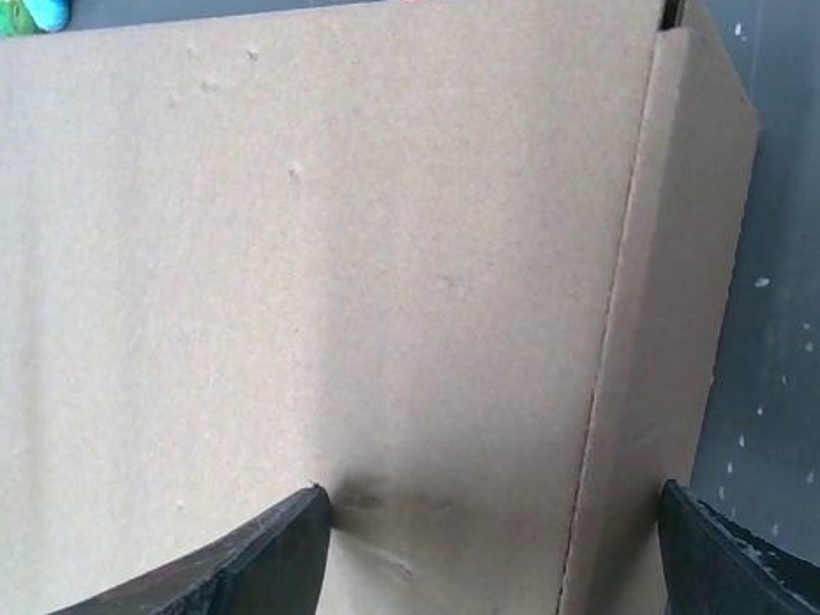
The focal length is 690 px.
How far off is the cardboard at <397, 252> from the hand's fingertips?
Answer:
5.6 centimetres
